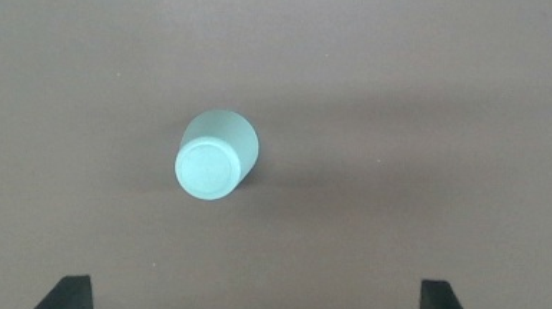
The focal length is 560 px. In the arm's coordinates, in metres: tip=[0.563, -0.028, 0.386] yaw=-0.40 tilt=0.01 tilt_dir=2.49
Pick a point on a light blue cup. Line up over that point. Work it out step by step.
Light blue cup: pixel (217, 156)
Spot straight below the gripper: (288, 106)
Error right in the image ≈ -0.059 m
Error up in the image ≈ -0.030 m
Image right, in the arm's axes = (cos(yaw), sin(yaw)) = (cos(-0.40), sin(-0.40)) = (0.921, -0.389)
Image up, in the arm's axes = (-sin(yaw), cos(yaw)) = (0.389, 0.921)
Move = error right · image right + error up · image up = -0.059 · (0.921, -0.389) + (-0.030) · (0.389, 0.921) = (-0.066, -0.005) m
Goal = tip + move = (0.563, -0.028) + (-0.066, -0.005) = (0.497, -0.033) m
Distance to move = √((-0.066)² + (-0.005)²) = 0.066 m
Lined up to begin with (within 0.02 m)? 0.066 ≥ 0.02, so no
